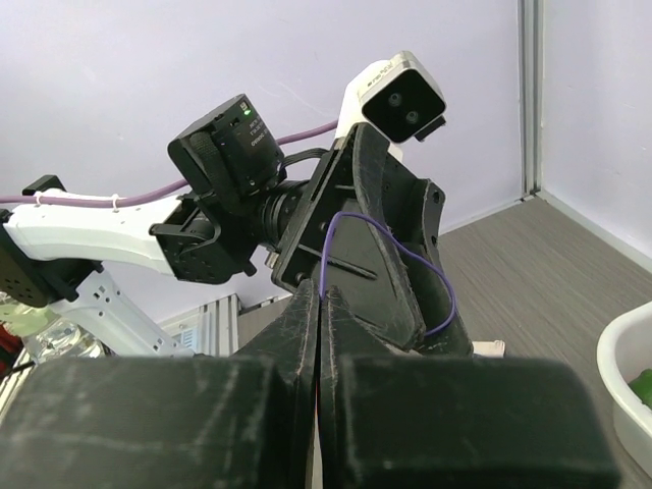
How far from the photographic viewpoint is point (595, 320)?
23.51 inches

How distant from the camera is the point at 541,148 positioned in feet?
2.767

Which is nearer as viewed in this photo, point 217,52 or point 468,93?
point 217,52

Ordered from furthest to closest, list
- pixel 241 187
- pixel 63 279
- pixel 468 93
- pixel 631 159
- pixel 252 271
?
pixel 468 93
pixel 631 159
pixel 63 279
pixel 252 271
pixel 241 187

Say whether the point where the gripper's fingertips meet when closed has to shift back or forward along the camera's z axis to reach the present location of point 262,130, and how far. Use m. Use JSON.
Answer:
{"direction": "forward", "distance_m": 0.121}

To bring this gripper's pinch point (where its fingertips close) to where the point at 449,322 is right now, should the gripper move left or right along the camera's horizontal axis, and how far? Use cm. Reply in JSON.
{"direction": "right", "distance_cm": 6.2}

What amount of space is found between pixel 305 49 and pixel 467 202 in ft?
1.609

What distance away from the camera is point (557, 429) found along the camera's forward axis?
1.23 inches

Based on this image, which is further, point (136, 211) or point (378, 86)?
point (136, 211)

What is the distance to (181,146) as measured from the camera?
0.270 meters

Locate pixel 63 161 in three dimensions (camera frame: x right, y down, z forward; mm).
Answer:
(-451, -141, 674)

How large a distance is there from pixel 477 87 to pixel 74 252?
2.383ft

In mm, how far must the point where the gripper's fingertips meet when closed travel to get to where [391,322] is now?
39

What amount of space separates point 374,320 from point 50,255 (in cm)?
38.6

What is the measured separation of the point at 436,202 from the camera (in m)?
0.255

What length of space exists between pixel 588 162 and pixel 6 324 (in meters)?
1.149

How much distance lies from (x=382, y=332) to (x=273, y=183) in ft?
0.492

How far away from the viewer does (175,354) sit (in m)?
0.572

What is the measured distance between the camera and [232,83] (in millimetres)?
667

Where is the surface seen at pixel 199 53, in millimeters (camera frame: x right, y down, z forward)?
(-205, -304, 632)

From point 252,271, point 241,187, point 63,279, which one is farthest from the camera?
point 63,279

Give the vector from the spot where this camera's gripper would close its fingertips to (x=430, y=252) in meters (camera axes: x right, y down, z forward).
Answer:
(0.061, -0.013, 0.077)

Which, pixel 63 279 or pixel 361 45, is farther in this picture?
pixel 361 45

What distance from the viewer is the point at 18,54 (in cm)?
58.2

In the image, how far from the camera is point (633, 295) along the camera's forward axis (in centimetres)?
61.0

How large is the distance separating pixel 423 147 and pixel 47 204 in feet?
2.133

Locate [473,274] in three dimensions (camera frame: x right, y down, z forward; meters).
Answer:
(0.272, 0.057, 0.745)
